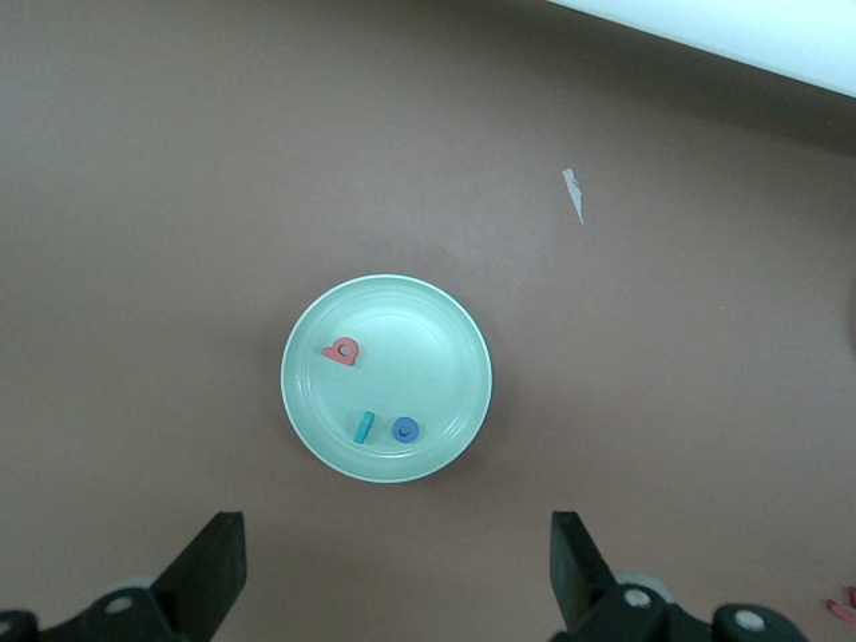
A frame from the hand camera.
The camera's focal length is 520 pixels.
**Question:** Check whether the width of the green plate is under 8 cm. Write 1 for yes and 0 for no.
**Answer:** 0

**Question:** Give me the range from the camera to the green plate. [cm]
**Answer:** 50.7 cm

